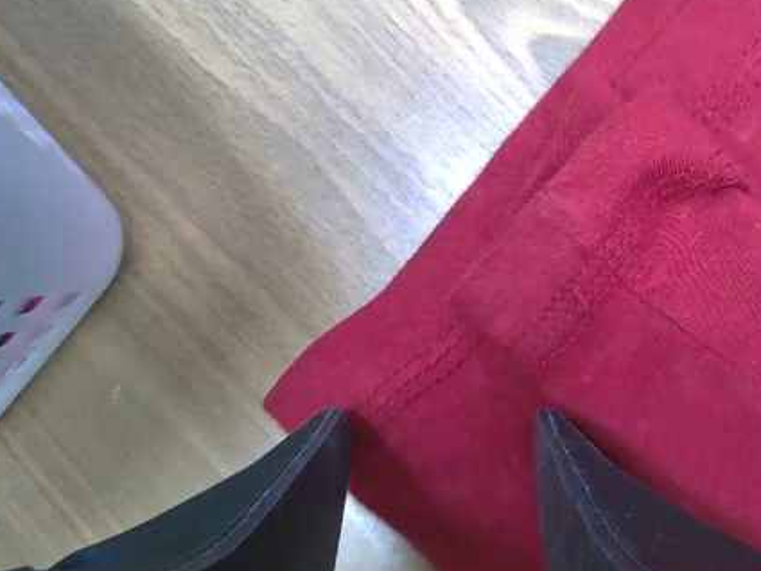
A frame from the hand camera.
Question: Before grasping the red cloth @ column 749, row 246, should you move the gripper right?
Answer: yes

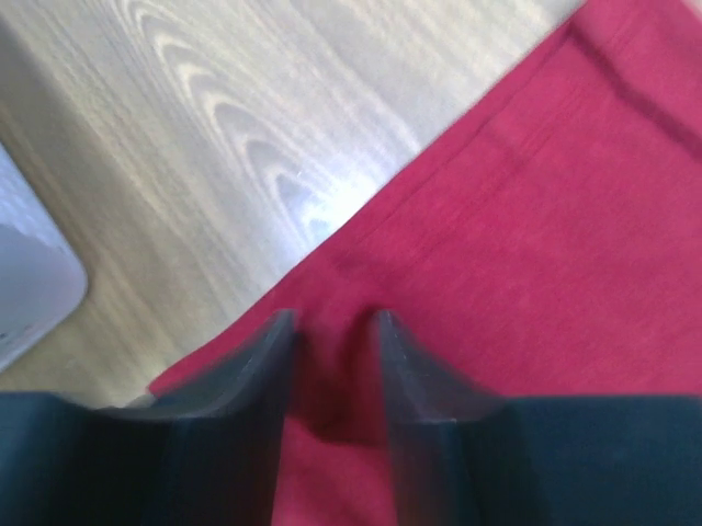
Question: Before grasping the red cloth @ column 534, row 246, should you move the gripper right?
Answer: yes

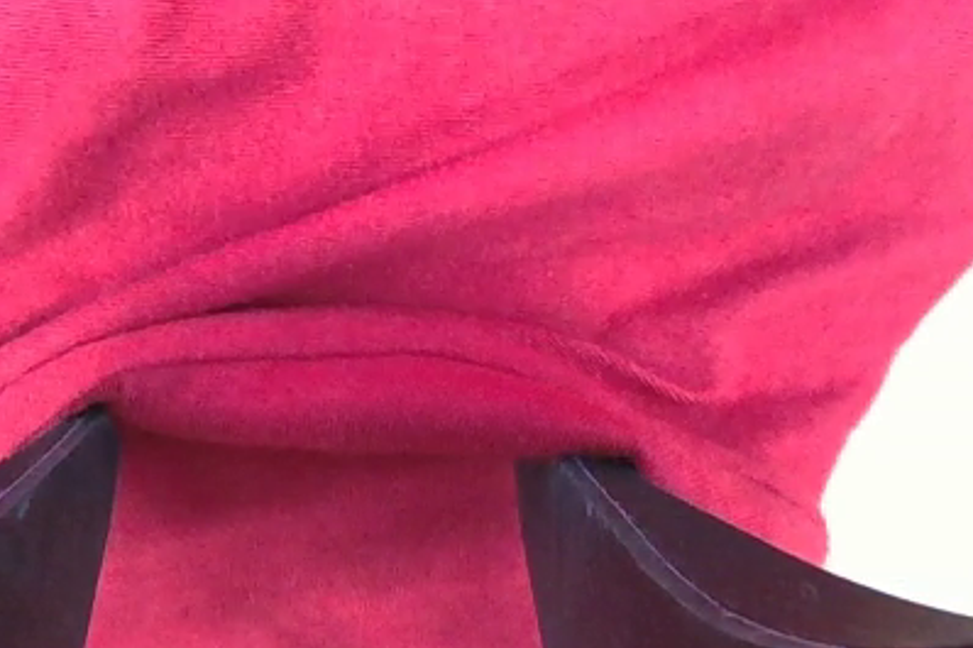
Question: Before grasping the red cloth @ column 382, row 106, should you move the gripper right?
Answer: yes

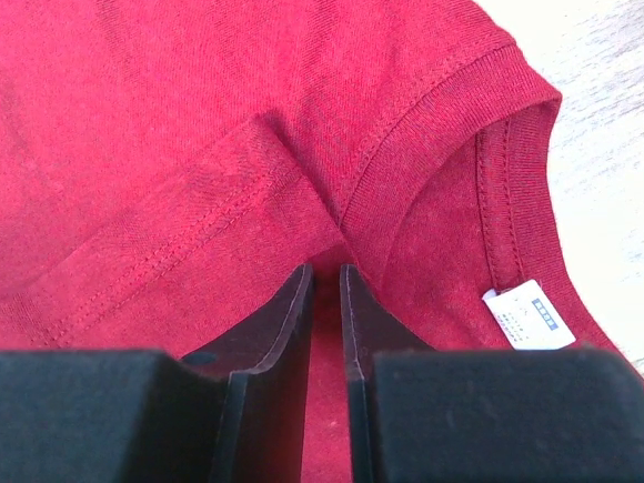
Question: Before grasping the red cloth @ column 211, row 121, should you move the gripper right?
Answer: no

